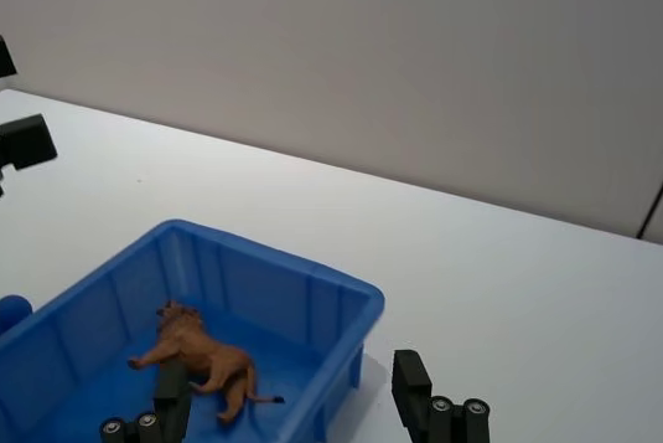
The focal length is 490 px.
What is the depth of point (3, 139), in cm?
19.5
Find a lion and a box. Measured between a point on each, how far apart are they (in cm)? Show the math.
Lion: pixel (198, 357), depth ~ 32.3 cm
Box: pixel (279, 267), depth ~ 32.7 cm
Gap in the image plane ~ 8.0 cm
Depth gap = 32.7 - 32.3 = 0.4 cm
Total distance = sqrt(gap in the image plane**2 + depth gap**2) = sqrt(8.0**2 + 0.4**2) = 8.0 cm
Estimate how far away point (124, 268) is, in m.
0.338
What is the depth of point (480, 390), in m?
0.325
